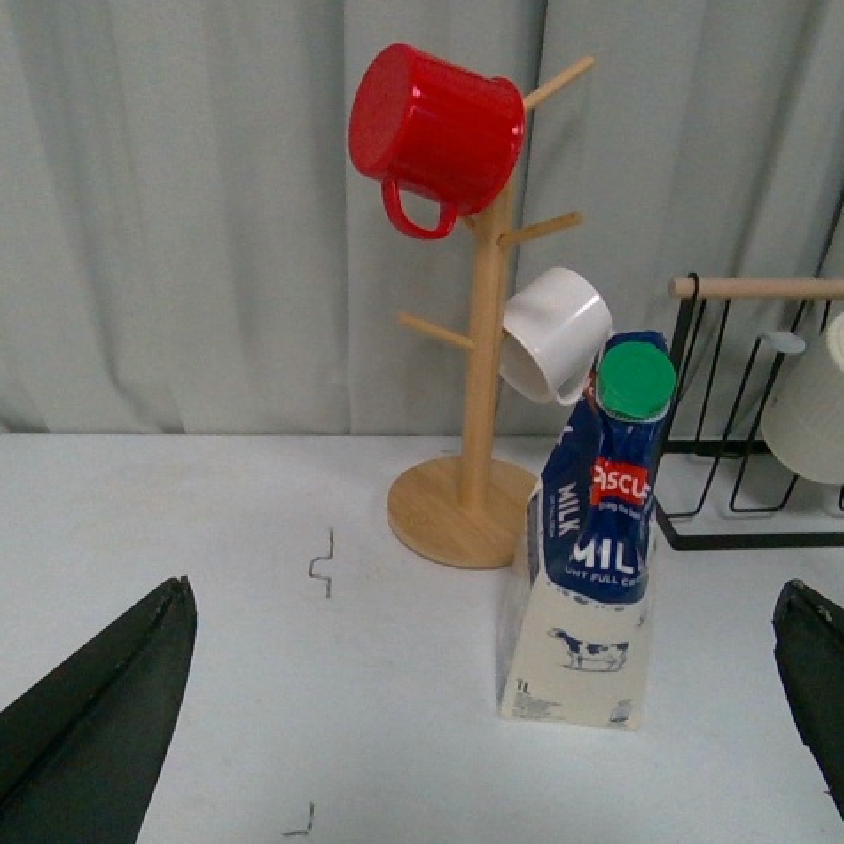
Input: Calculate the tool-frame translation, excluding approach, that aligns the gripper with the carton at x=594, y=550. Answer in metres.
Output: Right by 0.068 m / down by 0.117 m
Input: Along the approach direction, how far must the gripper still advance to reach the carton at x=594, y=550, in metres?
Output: 0.151 m
